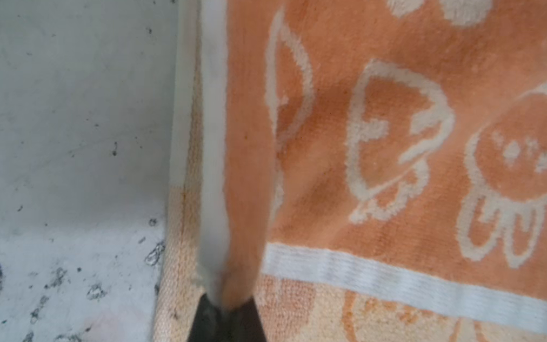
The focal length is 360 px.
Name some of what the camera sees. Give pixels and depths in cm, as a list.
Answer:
- orange rabbit-print terry towel (479, 63): 12.9 cm

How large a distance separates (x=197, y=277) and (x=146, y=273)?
0.060 feet

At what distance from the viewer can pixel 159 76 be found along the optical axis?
11.4 centimetres

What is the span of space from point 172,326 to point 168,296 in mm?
12

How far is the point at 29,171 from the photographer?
0.369ft

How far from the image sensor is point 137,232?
0.128 m

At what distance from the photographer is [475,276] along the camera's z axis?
6.39 inches

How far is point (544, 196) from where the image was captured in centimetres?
15.7

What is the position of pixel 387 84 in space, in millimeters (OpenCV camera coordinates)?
(38, -28, 126)

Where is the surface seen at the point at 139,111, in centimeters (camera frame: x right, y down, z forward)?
(-4.5, -1.9, 11.6)

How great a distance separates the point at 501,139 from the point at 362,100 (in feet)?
0.186

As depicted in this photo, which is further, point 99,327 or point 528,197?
point 528,197

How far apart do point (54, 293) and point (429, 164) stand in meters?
0.139

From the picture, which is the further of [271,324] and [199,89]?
[271,324]

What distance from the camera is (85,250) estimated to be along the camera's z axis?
0.125m

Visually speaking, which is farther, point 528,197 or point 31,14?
point 528,197

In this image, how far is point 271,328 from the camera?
14.9cm

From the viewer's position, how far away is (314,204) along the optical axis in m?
0.135
